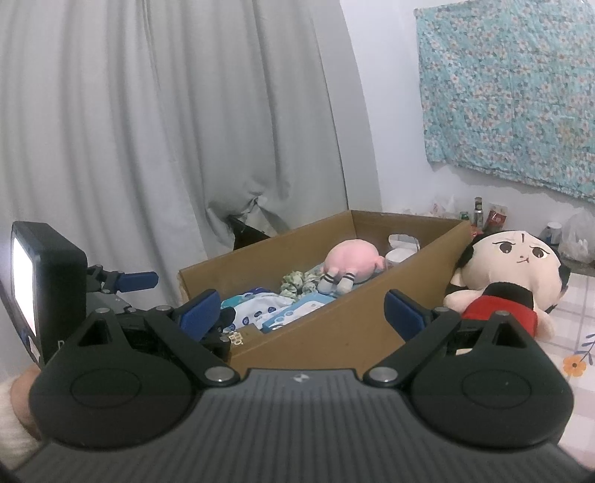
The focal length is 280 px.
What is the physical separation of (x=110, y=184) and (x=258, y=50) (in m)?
1.100

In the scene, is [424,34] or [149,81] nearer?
[149,81]

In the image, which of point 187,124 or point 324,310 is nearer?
point 324,310

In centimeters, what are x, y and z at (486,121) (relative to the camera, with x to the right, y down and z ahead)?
(108.8, -64.7, 125.1)

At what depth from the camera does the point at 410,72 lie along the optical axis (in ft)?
4.867

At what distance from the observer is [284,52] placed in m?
1.389

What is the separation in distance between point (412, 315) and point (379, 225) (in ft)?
1.487

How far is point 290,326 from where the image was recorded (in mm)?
234

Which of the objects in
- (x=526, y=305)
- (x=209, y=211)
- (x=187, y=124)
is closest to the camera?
(x=526, y=305)

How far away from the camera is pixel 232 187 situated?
151.5 cm

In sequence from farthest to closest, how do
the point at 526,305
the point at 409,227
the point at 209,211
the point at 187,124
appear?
the point at 209,211 → the point at 187,124 → the point at 409,227 → the point at 526,305

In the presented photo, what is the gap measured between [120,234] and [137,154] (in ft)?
1.176

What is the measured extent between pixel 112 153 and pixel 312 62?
1227 millimetres

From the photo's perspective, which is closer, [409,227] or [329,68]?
[409,227]

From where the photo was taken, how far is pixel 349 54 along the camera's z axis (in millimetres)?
1294

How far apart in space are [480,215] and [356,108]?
963mm

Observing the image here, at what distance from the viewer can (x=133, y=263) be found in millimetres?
1085

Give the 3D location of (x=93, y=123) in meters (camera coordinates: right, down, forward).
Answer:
(-0.910, -0.492, 0.936)

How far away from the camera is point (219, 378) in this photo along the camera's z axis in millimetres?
53

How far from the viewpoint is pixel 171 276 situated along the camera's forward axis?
116.7 cm

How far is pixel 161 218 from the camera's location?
1.128m

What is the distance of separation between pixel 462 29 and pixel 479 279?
1735mm

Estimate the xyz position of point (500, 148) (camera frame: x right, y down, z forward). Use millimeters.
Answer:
(1156, -485, 1236)
